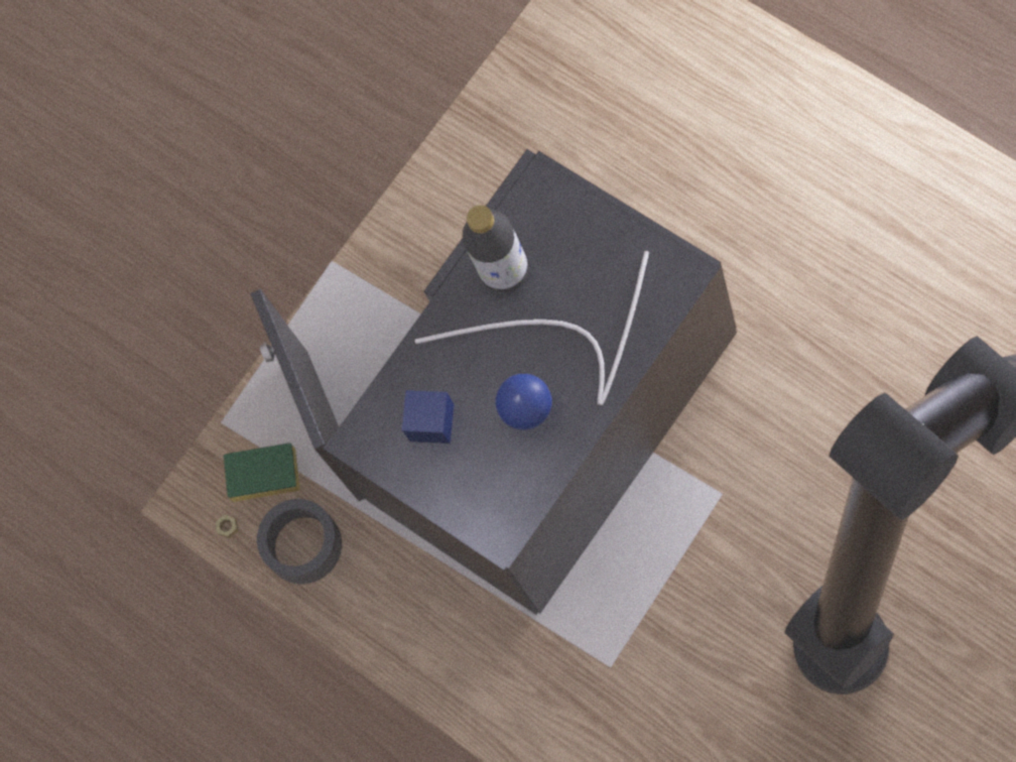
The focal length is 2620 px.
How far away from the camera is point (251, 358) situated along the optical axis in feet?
13.663

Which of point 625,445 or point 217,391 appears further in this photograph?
point 217,391

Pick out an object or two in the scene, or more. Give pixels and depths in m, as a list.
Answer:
- sponge [261,472]: 3.420 m
- nut [231,531]: 3.418 m

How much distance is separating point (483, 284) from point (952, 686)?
0.761 meters

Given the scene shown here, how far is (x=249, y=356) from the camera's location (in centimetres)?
416.6

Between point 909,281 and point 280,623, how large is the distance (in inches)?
46.90

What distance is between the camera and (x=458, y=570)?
3368mm

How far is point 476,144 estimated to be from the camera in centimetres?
353.8

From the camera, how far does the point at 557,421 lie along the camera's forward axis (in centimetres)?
313.1

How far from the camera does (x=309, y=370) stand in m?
3.387

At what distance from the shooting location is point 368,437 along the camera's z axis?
3162 mm

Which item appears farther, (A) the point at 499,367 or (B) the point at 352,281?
(B) the point at 352,281

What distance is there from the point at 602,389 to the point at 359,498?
43.4 cm

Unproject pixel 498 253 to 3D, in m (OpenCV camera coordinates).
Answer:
(-0.011, -0.149, 3.066)

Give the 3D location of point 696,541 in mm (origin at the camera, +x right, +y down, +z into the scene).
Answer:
(239, 204, 3331)

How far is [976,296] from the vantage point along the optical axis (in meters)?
3.367

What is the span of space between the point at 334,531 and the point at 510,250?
500 millimetres
